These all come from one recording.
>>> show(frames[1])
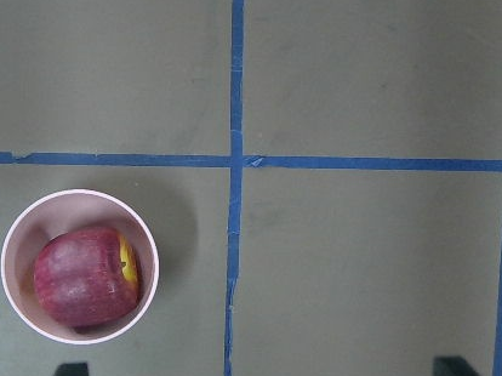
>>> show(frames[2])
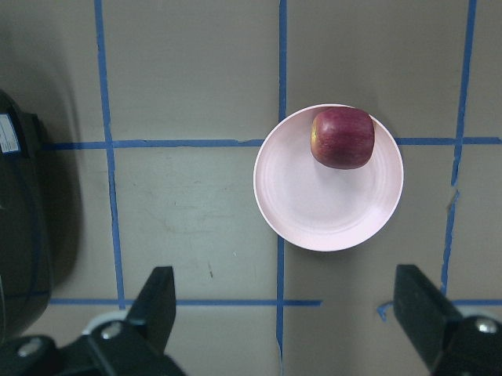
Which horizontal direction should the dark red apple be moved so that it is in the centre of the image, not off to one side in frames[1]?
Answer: right
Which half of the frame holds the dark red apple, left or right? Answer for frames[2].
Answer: right
